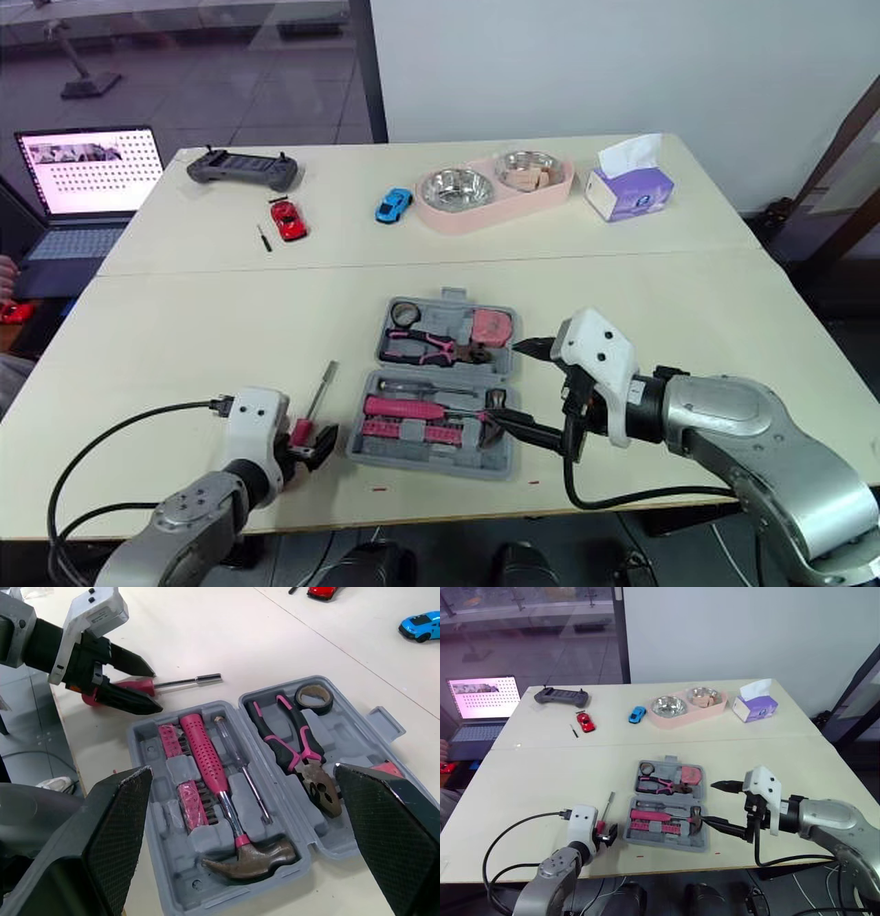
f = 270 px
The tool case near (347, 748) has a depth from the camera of 269 mm.
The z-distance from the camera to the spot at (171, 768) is 258 mm.
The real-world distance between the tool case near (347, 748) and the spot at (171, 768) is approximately 177 mm.
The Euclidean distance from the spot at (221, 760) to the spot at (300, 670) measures 181 mm.
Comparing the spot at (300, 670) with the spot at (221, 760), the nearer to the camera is the spot at (221, 760).
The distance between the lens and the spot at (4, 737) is 1213 mm.
